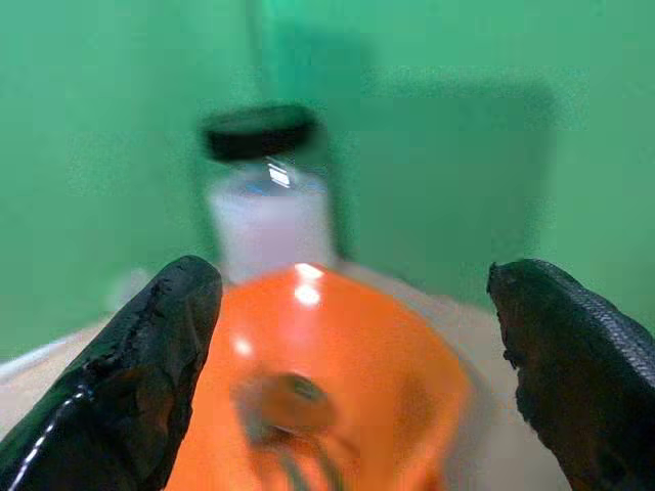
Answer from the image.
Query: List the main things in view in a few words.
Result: Orange bowl, black-capped bottle, two black gripper fingers, green wall
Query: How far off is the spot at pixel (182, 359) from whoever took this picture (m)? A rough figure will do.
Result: Around 0.08 metres
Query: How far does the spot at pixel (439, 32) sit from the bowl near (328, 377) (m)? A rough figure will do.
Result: Around 0.25 metres
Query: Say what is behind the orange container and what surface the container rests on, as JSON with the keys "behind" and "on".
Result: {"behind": "clear bottle with a black lid", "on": "pale tabletop"}
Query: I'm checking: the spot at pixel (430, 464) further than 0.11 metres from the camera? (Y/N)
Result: Y
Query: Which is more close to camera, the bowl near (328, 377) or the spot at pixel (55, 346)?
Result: The bowl near (328, 377)
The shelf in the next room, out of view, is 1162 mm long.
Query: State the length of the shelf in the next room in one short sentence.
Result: The shelf in the next room is 1162 mm long.
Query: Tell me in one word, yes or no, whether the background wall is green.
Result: Yes
